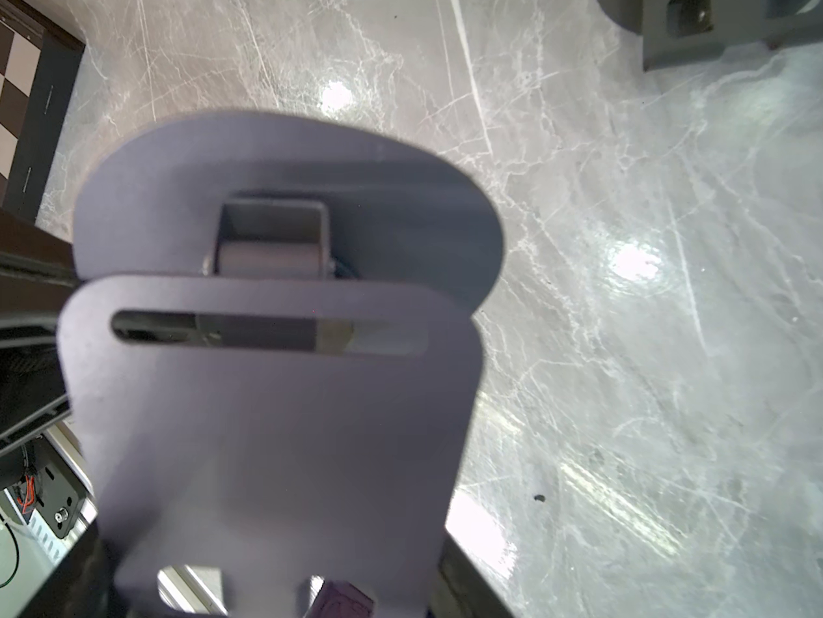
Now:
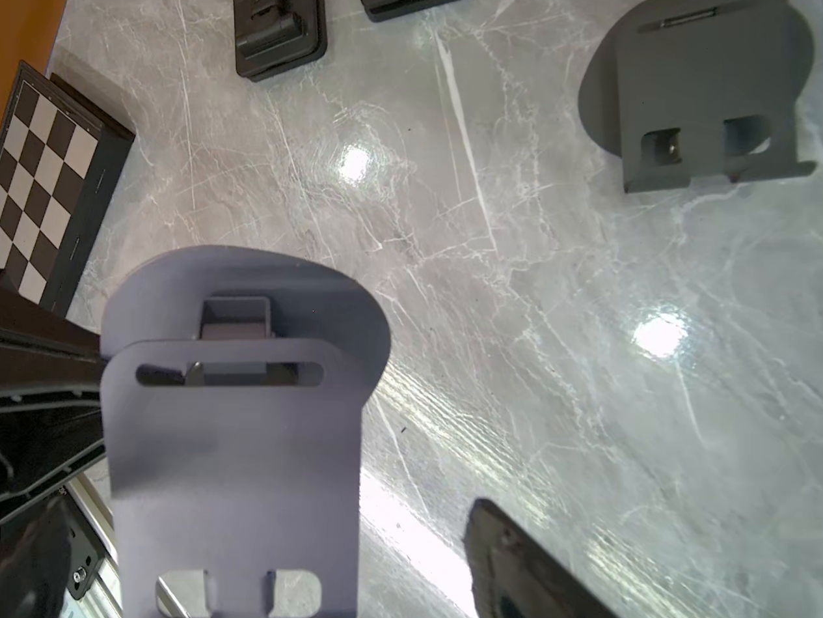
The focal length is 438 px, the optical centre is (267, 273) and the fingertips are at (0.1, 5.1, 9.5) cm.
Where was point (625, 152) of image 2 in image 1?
[646, 22]
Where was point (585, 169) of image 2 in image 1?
[596, 51]
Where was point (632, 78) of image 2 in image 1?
out of view
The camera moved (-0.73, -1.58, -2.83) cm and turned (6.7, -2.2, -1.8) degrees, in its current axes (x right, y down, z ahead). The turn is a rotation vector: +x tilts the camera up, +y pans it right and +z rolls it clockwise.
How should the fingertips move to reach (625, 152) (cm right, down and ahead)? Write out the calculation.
Match in image 1: (646, 22)
Lens distortion: small, but non-square pixels can throw off triangulation
Estimated depth ≈ 21.7 cm
Right of the camera ≈ 17.8 cm
Down from the camera ≈ -5.6 cm
Offset = (right, down, depth) - fingertips = (17.8, -5.6, 21.7) - (0.1, 5.1, 9.5) = (17.7, -10.7, 12.2) cm
Between the fingers? no
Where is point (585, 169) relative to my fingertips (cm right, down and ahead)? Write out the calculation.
Match in image 1: (596, 51)
Lens distortion: small, but non-square pixels can throw off triangulation
Estimated depth ≈ 24.4 cm
Right of the camera ≈ 17.7 cm
Down from the camera ≈ -5.4 cm
Offset = (right, down, depth) - fingertips = (17.7, -5.4, 24.4) - (0.1, 5.1, 9.5) = (17.6, -10.5, 14.9) cm
Between the fingers? no
